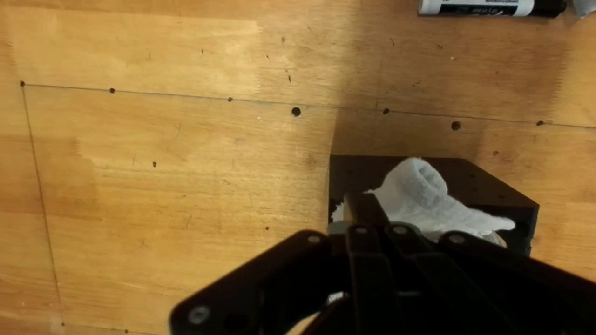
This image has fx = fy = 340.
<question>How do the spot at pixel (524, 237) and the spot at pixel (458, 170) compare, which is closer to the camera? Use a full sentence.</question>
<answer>Out of the spot at pixel (524, 237) and the spot at pixel (458, 170), closest to the camera is the spot at pixel (524, 237).</answer>
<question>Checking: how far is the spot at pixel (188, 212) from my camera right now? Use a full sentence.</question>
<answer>The distance from the camera to the spot at pixel (188, 212) comes out to 39.3 cm.</answer>
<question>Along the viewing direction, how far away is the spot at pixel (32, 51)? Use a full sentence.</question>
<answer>The distance between the lens and the spot at pixel (32, 51) is 36.1 cm.</answer>
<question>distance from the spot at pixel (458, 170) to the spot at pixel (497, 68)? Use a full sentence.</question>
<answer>Measured point to point, the spot at pixel (458, 170) and the spot at pixel (497, 68) are 10.9 cm apart.</answer>
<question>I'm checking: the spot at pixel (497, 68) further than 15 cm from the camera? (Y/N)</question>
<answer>Y</answer>
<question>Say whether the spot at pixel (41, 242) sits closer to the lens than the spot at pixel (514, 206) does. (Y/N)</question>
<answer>N</answer>
